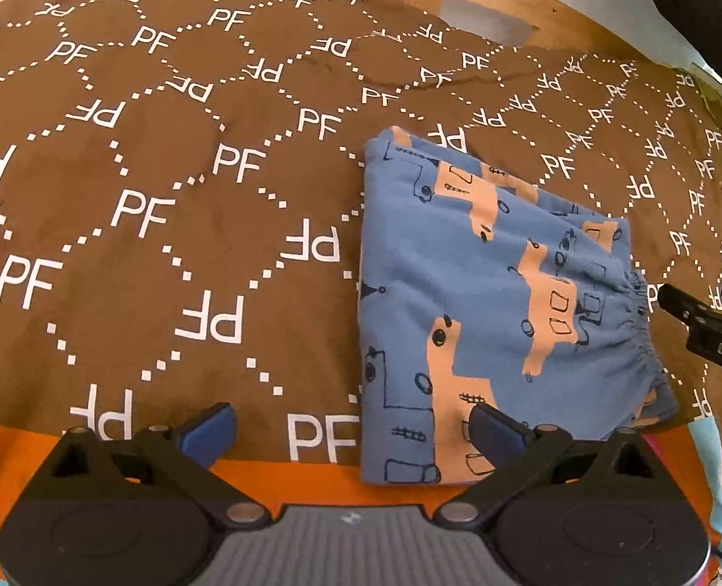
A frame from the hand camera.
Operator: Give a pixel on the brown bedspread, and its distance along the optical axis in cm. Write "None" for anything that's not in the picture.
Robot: [152, 222], 16.8 centimeters
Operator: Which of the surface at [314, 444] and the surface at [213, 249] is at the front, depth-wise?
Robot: The surface at [314, 444]
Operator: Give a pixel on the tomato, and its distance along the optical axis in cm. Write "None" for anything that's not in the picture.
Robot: None
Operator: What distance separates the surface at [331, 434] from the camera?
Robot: 15.7 centimeters
